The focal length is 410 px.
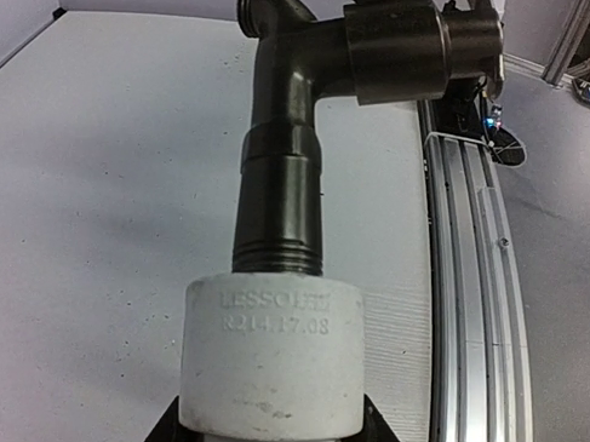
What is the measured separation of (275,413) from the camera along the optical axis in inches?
2.49

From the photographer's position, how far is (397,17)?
9.3 cm

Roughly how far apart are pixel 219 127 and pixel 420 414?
393mm

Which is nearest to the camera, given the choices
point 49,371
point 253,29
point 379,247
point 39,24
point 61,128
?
point 253,29

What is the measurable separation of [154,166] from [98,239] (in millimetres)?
112

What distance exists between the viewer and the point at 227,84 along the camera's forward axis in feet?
1.842

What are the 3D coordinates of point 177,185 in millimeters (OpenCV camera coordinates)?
(-128, -38, 435)

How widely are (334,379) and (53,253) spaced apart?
38.3 centimetres

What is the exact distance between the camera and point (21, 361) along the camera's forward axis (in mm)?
292

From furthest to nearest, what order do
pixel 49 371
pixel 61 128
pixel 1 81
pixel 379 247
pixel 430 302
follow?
pixel 1 81
pixel 61 128
pixel 379 247
pixel 430 302
pixel 49 371

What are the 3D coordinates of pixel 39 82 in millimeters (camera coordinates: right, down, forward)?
(-398, -212, 532)

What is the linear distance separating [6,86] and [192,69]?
312mm

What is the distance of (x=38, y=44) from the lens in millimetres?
609

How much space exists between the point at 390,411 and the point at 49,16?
3.051ft

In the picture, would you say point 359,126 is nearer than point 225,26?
Yes

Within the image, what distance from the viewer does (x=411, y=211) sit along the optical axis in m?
0.450

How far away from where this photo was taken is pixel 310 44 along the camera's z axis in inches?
4.01

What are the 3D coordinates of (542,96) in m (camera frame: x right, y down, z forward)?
(0.460, -0.223, 0.646)

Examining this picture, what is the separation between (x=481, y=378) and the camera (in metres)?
0.325

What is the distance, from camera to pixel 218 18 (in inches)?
28.22

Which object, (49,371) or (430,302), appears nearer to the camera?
(49,371)

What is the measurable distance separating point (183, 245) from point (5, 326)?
19.3 centimetres
